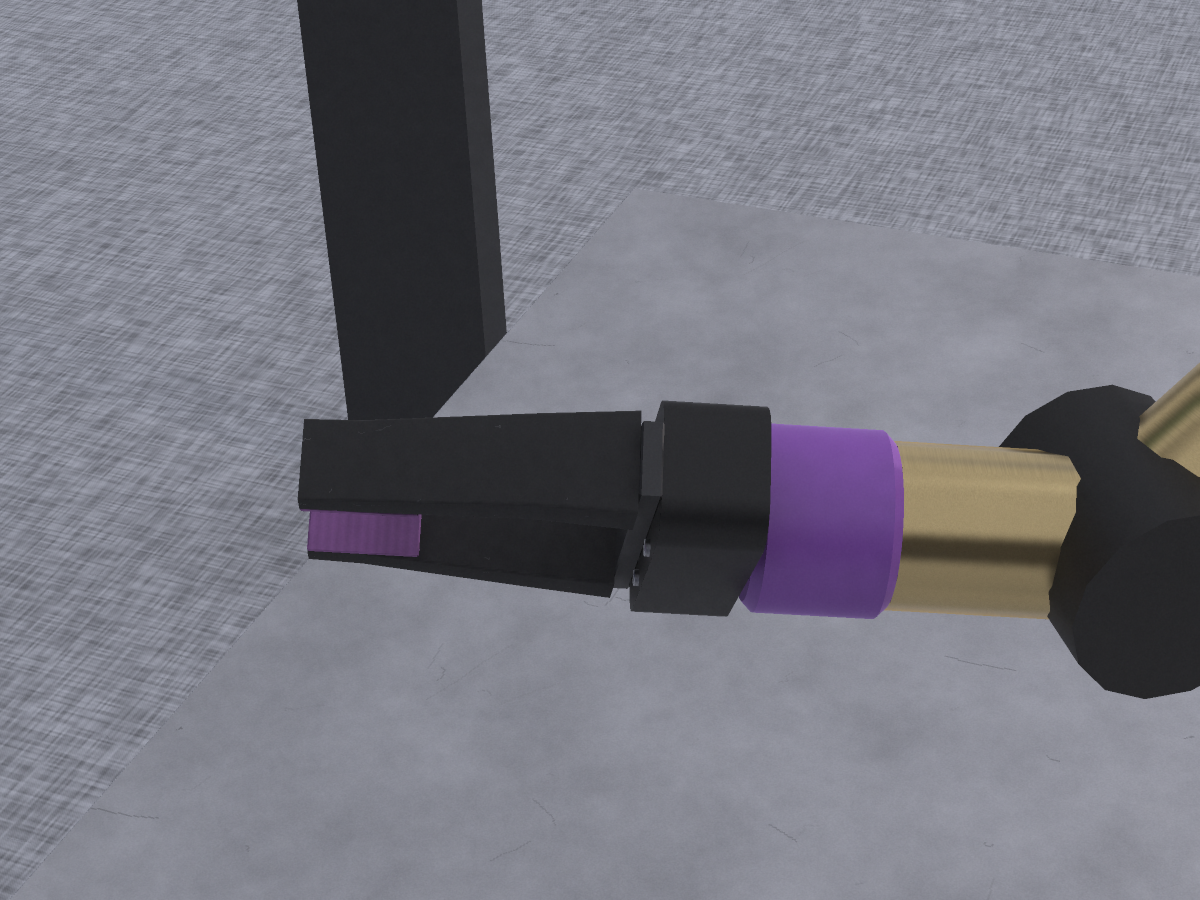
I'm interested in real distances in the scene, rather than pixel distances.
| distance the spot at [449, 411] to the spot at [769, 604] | 52 cm. |
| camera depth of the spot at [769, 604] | 64 cm. |
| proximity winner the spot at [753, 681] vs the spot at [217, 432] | The spot at [753, 681]. |
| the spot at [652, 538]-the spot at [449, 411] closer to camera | The spot at [652, 538]. |
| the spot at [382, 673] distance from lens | 98 cm. |
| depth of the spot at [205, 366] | 247 cm. |
